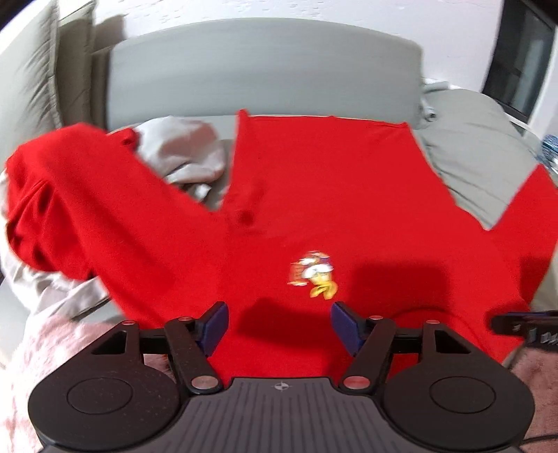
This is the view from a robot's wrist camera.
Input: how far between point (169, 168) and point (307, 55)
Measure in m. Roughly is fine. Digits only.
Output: 0.48
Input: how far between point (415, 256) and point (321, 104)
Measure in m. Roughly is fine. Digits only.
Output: 0.49
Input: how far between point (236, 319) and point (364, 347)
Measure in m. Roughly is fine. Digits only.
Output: 0.14
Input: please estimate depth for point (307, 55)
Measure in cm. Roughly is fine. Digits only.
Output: 52
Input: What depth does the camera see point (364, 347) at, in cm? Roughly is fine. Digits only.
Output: 8
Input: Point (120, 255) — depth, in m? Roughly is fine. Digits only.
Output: 0.21
